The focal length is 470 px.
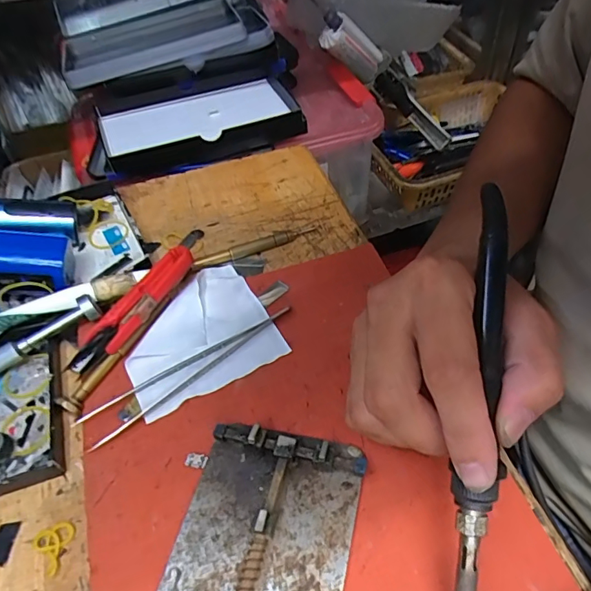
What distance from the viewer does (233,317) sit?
0.31 metres

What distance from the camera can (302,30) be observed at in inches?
22.71

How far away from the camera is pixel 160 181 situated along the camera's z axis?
406mm

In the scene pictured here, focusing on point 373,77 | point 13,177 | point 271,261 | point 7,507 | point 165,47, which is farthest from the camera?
point 373,77

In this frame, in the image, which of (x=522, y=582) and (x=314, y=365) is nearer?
(x=522, y=582)

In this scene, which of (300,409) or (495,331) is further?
(300,409)

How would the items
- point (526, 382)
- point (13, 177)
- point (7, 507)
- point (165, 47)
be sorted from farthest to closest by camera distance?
point (13, 177), point (165, 47), point (7, 507), point (526, 382)

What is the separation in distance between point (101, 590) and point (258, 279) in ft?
0.63

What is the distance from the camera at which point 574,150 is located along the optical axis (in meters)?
0.30

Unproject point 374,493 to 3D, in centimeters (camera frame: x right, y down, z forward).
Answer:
(4.0, 10.0, 23.0)

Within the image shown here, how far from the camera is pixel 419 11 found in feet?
1.83

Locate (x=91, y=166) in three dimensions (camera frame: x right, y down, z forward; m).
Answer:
(-0.186, -0.117, 0.459)

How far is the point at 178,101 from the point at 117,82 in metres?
0.06

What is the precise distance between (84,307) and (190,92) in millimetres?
285

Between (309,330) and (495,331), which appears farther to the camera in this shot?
(309,330)

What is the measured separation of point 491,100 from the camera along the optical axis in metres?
0.70

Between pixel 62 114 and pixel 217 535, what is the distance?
0.55 m

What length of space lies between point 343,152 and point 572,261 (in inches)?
10.78

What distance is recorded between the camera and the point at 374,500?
22.8 centimetres

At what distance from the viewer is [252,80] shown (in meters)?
0.50

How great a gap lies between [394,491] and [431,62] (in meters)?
0.74

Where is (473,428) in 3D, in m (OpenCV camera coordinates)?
(0.069, 0.051, 0.173)

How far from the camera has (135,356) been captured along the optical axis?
287 mm
